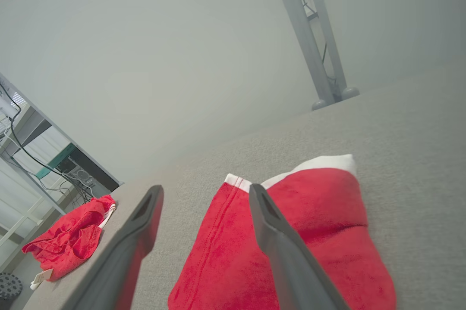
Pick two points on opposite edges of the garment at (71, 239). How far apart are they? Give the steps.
Actual span ≈ 19.4 cm
Endpoints: (41, 263), (114, 207)
Span in the image = sqrt((114 - 41)^2 + (263 - 207)^2) = 92 px
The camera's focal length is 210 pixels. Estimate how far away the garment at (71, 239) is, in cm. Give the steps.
Depth = focal length * actual span / span in the image = 210 * 19.4 / 92 = 44.3 cm
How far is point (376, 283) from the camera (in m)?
0.122
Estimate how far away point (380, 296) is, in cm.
11.8
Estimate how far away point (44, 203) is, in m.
2.268
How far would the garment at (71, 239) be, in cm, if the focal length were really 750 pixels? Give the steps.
Depth = focal length * actual span / span in the image = 750 * 19.4 / 92 = 158.2 cm
